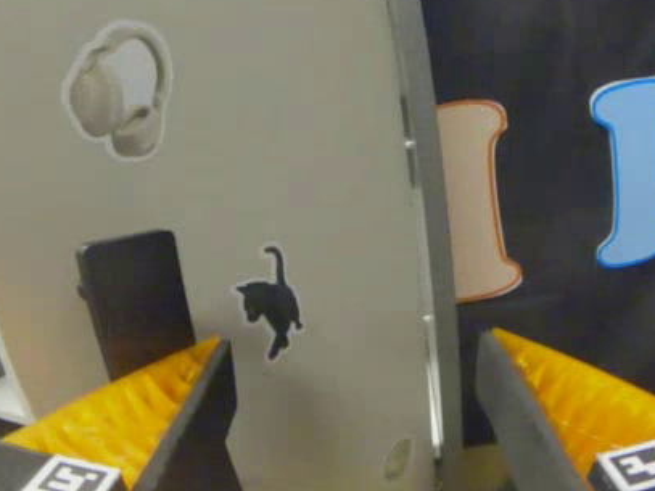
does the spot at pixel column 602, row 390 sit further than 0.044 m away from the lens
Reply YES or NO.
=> YES.
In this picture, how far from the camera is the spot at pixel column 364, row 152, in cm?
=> Approximately 27.4 cm.
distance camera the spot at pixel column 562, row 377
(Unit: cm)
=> Approximately 12.0 cm.
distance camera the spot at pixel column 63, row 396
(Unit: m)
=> Approximately 0.135 m.
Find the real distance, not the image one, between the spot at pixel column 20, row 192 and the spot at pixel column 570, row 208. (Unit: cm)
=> Approximately 69.6 cm.
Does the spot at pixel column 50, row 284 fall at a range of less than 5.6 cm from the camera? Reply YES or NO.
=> NO.
